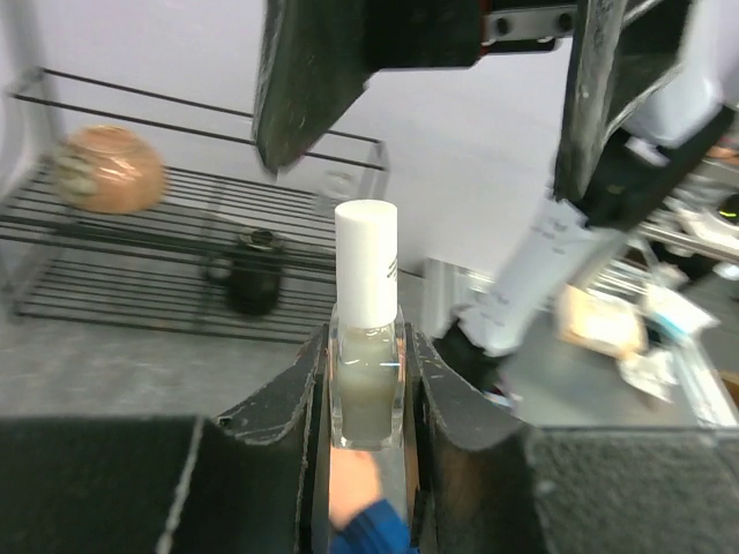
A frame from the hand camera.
Quick one: depth of the nail polish bottle at x=368, y=392 (millimeters)?

120

Is it the case that pixel x=312, y=398 lies farther from the camera than pixel x=356, y=495? Return a boolean.

false

Find the difference in distance from the camera, pixel x=148, y=140 versus pixel x=44, y=511. [millimeters]

760

Between the nail polish bottle at x=368, y=392 and pixel x=44, y=511, what's the distance (millimeters)?

94

What distance is pixel x=28, y=306 from the camera at (millimeters)?

577

Let me check the distance from pixel x=148, y=140 to pixel x=21, y=286. [millimeters]

329

Pixel x=214, y=362 and pixel x=312, y=398: distance (millimeters)?

547

How far from pixel x=356, y=495 is pixel x=28, y=306 (millimeters)?

479

